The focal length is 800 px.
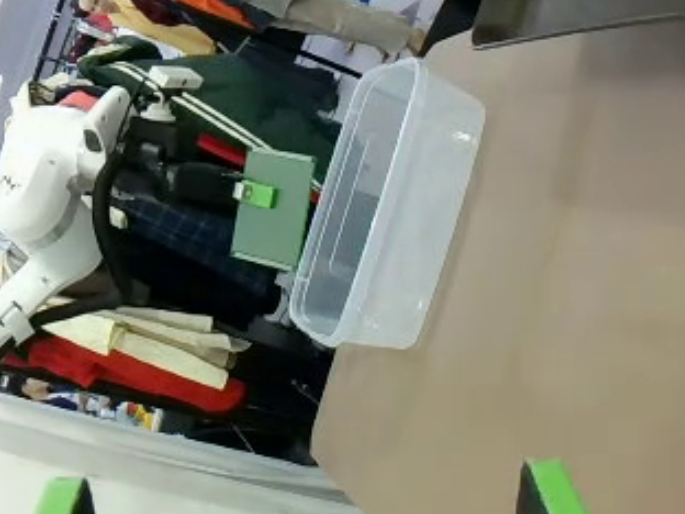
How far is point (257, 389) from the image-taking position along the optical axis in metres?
2.189

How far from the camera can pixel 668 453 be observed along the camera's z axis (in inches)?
19.06

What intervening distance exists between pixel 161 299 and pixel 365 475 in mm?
1260

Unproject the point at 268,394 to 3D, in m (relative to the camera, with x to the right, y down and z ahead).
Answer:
(-0.207, 0.389, 2.214)

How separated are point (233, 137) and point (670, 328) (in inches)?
57.91

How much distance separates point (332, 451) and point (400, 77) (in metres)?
0.478

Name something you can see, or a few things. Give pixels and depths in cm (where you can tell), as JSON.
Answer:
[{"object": "clear tub", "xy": [383, 220]}, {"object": "PCB", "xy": [279, 207], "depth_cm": 84.2}]

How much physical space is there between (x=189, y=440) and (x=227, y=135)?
3.254 feet

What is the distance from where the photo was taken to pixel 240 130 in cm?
186.0

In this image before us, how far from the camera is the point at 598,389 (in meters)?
0.573

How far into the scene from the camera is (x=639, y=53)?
2.083 feet

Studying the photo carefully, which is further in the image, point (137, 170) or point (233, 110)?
point (233, 110)

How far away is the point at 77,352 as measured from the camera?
1.989 meters

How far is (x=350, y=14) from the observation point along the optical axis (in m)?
3.282

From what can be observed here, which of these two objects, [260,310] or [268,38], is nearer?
[260,310]

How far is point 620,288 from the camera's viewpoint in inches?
22.97

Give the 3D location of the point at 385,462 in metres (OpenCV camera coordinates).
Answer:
(0.049, 0.227, 0.857)

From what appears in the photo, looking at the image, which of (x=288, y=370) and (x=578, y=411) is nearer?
(x=578, y=411)
